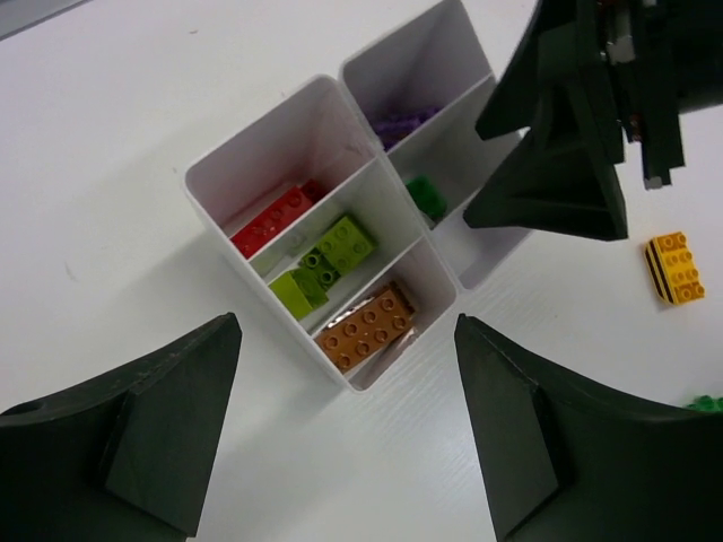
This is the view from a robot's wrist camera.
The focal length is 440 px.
<question>Which side of the block @ (669,259) is the midpoint between the block @ (669,259) and the red lego @ (295,202), right or left?</question>
<answer>Left</answer>
<question>Which side of the red lego @ (295,202) would I tap, right or left as seen in the image, to move it farther from the block @ (669,259)?</question>
<answer>Right</answer>
